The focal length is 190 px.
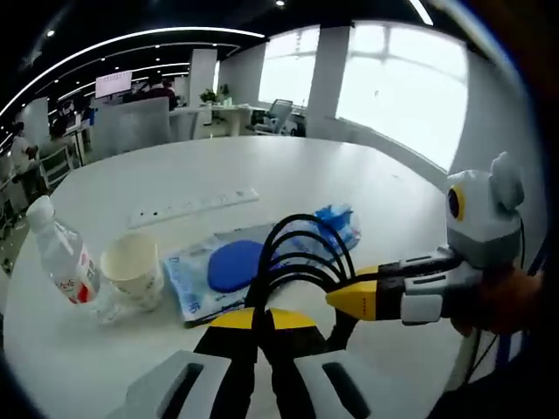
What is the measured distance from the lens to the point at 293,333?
7.3 centimetres

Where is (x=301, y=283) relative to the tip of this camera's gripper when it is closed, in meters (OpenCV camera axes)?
(0.046, 0.042, 0.138)

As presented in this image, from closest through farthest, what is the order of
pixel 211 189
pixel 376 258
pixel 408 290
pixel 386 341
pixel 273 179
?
pixel 408 290, pixel 386 341, pixel 376 258, pixel 211 189, pixel 273 179

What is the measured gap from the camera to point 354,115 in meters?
1.95

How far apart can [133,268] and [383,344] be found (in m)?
0.34

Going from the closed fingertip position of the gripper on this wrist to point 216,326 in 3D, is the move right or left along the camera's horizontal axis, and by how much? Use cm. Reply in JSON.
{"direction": "left", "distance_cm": 2.5}

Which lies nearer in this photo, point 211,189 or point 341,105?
point 211,189

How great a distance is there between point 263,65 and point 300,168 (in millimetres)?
3845

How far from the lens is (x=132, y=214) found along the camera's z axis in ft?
1.07

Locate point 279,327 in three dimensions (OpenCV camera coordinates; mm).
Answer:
(4, 51, 78)

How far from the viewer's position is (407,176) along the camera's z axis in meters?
0.74

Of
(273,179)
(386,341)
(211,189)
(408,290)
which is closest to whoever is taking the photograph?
(408,290)

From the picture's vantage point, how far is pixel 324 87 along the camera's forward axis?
209.8 centimetres

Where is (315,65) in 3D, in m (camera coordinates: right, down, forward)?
(0.663, -2.361, 2.036)

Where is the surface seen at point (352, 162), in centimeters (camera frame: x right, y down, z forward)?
(34.1, -24.6, 71.2)

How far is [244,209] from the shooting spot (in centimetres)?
37.5

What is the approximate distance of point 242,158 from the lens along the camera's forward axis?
1.936 feet

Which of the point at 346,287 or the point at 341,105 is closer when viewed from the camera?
the point at 346,287

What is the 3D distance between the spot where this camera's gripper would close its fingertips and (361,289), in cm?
6.5

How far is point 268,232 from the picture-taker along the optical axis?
0.32 m

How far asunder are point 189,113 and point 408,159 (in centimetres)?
200.4

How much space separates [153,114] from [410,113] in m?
2.25

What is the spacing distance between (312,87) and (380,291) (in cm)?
306.3

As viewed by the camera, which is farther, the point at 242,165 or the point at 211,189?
the point at 242,165

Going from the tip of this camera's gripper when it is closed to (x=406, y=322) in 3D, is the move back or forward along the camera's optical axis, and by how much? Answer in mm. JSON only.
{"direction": "back", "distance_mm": 44}

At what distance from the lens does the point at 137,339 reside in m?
0.15

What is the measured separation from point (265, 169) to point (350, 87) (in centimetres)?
229.2
